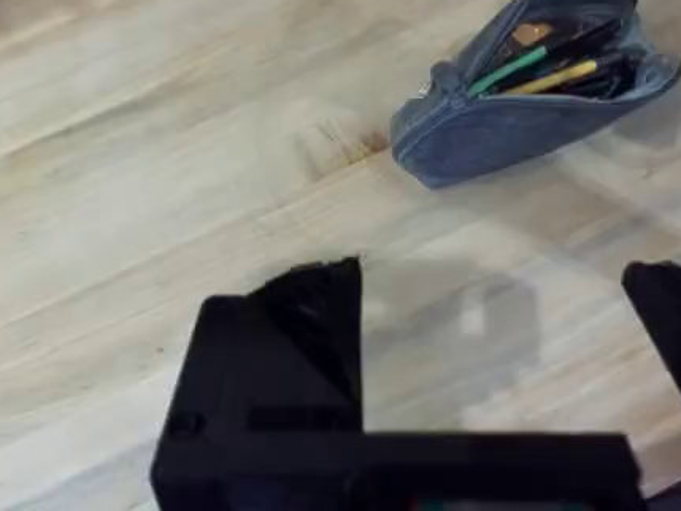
Edge to edge, how wide is the bag near (496, 129)? Around 4.5 inches, I'd say.
So how long's the bag near (496, 129)? It's about 9.4 inches long.
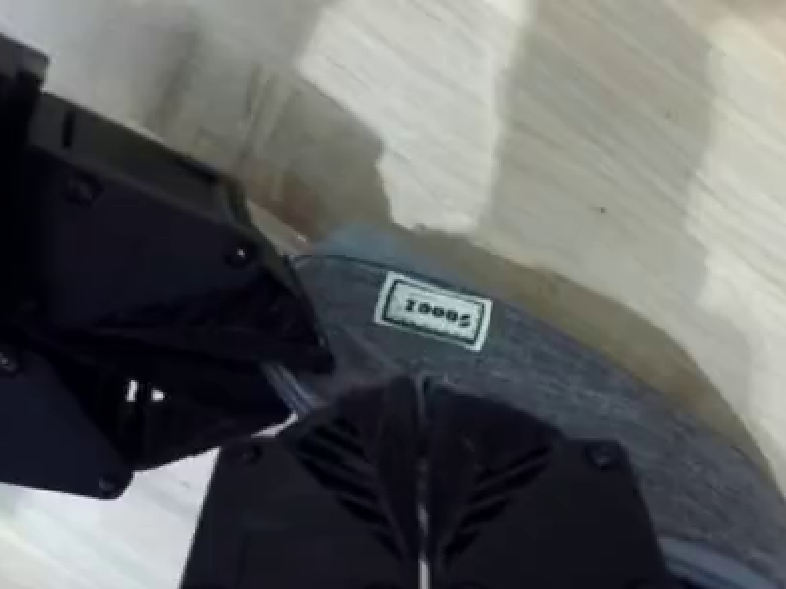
So how long's the label near (430, 309)? It's about 1.5 inches long.
